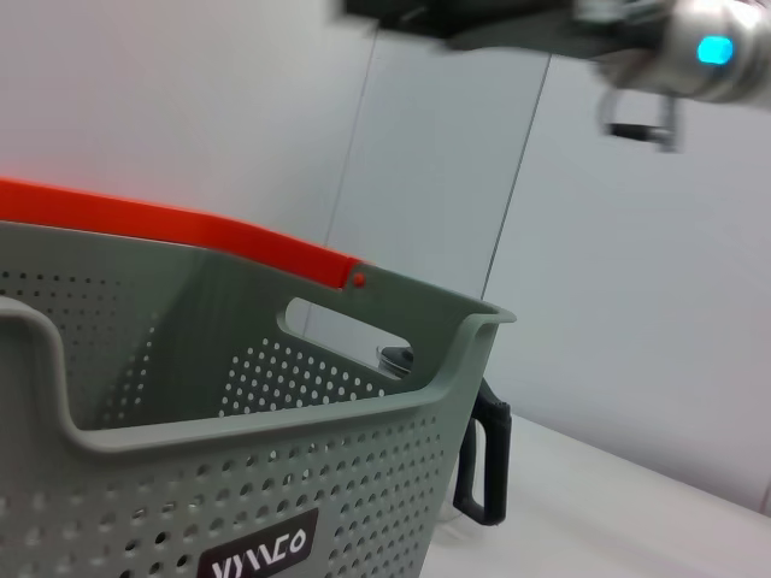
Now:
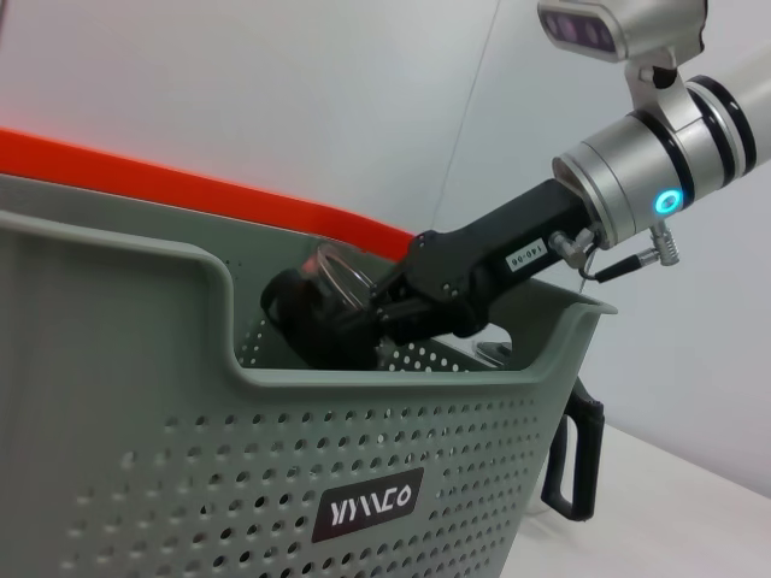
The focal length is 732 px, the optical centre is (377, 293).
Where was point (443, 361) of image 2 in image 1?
[345, 375]
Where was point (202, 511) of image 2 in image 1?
out of view
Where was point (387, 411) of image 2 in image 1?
[271, 454]
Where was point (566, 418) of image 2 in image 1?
[474, 421]
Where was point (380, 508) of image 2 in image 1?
[270, 559]
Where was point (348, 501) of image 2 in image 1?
[233, 558]
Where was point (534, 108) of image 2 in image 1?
[428, 104]
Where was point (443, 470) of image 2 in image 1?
[341, 506]
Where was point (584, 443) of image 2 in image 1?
[492, 448]
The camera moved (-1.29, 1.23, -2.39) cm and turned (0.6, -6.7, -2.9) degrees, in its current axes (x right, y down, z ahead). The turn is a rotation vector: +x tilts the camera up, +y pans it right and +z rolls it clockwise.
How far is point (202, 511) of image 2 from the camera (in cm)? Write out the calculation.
In image 1: out of view, so can't triangulate
Estimated depth ≈ 23.4 cm
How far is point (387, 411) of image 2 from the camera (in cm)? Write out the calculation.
In image 1: (271, 454)
Lens distortion: small
Without the rotation = (271, 454) rotated by (-0.6, 6.7, 2.9) degrees = (349, 457)
Shift in y = 457 - 411 = 46 px
Pixels from centre = 457 - 293 = 164 px
Depth = (focal length · move down - pixels from centre · move ahead) / shift = (732 · 1.23 - 164 · (-2.39)) / 46 = (900.36 - (-391.96)) / 46 = 1292.32 / 46 = 28.1 cm
